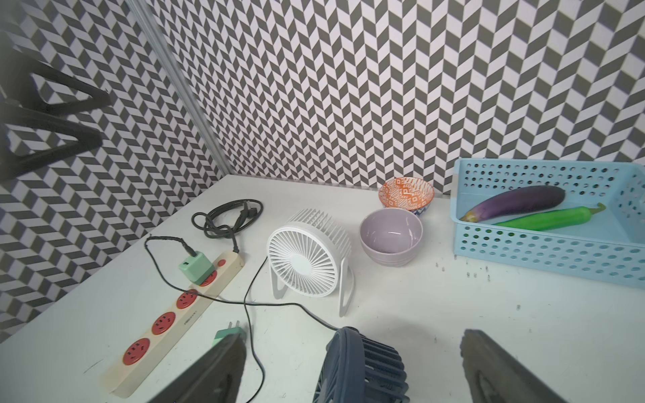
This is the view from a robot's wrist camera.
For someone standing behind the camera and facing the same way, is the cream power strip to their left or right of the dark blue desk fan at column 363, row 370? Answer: Left
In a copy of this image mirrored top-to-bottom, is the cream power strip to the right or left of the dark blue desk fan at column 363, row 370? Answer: Left
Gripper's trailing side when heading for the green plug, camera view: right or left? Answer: Right
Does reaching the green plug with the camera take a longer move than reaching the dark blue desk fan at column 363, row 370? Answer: Yes
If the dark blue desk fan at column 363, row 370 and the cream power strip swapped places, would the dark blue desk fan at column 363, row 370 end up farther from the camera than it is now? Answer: Yes
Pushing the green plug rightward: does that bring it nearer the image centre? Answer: Yes
